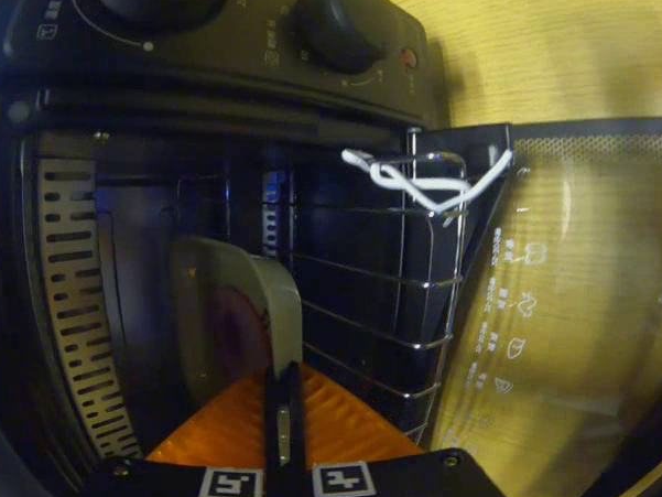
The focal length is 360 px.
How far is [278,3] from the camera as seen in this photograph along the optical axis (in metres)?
0.081

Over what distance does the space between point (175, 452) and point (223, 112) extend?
10.5 cm

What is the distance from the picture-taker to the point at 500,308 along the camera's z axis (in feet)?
0.498

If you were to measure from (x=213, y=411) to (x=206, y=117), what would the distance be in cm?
10.3

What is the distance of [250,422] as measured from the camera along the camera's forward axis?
9.6 cm

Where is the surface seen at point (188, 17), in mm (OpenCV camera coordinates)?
(-31, -62, 61)

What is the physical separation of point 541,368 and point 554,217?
78mm

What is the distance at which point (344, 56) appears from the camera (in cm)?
9.3

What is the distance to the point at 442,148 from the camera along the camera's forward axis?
124 millimetres

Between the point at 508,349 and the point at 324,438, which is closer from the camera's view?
the point at 324,438

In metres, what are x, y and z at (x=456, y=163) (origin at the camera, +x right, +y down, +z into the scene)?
(0.045, -0.032, 0.115)

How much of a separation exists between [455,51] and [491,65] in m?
0.023

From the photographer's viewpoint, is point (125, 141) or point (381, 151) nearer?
point (125, 141)

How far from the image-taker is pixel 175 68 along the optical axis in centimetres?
6.6

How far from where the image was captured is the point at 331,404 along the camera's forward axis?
110mm

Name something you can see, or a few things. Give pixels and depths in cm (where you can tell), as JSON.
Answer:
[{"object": "electric oven", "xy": [221, 29], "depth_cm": 7.1}, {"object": "pale plate", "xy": [268, 306]}, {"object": "oven door", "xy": [619, 282]}, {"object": "wire rack", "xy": [378, 261]}]

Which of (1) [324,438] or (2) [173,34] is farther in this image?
(1) [324,438]

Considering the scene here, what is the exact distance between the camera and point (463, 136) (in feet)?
0.381
